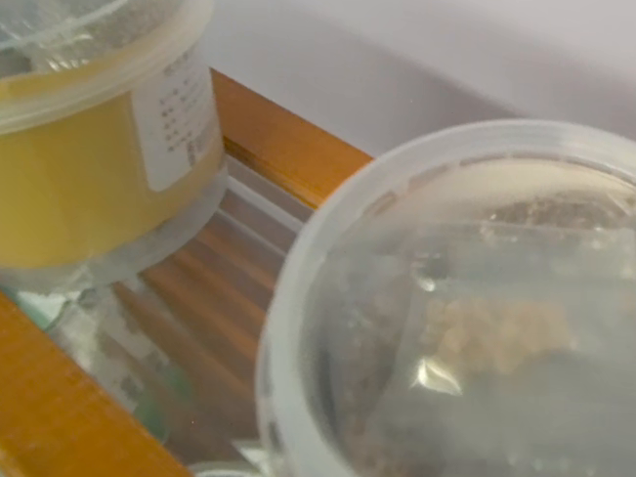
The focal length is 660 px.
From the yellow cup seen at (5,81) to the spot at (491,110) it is 304mm.
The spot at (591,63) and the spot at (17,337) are 272mm apart.
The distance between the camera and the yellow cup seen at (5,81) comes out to 151mm.
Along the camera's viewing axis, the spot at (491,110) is 400mm out.
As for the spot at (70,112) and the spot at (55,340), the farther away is the spot at (55,340).
